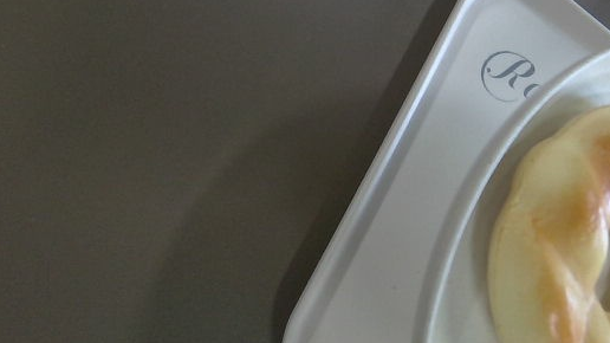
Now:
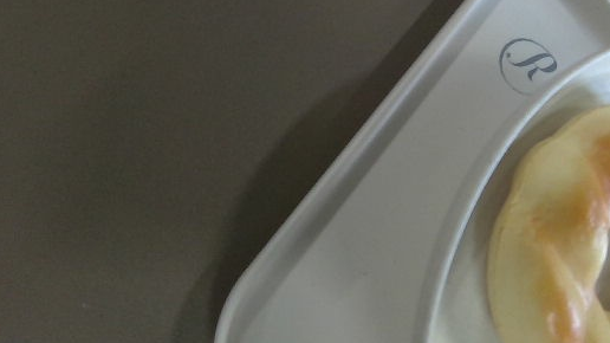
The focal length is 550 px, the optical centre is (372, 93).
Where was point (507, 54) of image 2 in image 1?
[488, 69]
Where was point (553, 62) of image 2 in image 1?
[531, 67]
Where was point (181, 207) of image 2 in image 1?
[233, 263]
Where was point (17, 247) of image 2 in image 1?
[111, 324]
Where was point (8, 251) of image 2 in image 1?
[105, 328]
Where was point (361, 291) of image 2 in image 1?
[394, 301]
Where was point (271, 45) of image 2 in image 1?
[280, 111]
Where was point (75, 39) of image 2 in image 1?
[120, 145]
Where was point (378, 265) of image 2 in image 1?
[405, 276]
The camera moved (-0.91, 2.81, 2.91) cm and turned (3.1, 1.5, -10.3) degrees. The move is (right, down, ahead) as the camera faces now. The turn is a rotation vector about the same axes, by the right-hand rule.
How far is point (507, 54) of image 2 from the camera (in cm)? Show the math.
Match in image 1: (488, 69)
Lens distortion: small
With the camera's turn undone = (488, 69) rotated by (-3.1, -1.5, 10.3) degrees = (473, 118)
Parallax in y = 118 - 54 = 64 px
Pixels from centre = 118 - 93 = 25 px
Depth = (focal length * move down - pixels from centre * move ahead) / parallax = (550 * 2.81 - 25 * 2.91) / 64 = (1545.5 - 72.75) / 64 = 1472.75 / 64 = 23.0 cm
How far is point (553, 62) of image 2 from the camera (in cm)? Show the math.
Match in image 1: (531, 67)
Lens distortion: small
With the camera's turn undone = (531, 67) rotated by (-3.1, -1.5, 10.3) degrees = (515, 124)
Parallax in y = 124 - 62 = 62 px
Pixels from centre = 124 - 93 = 31 px
Depth = (focal length * move down - pixels from centre * move ahead) / parallax = (550 * 2.81 - 31 * 2.91) / 62 = (1545.5 - 90.21) / 62 = 1455.29 / 62 = 23.5 cm
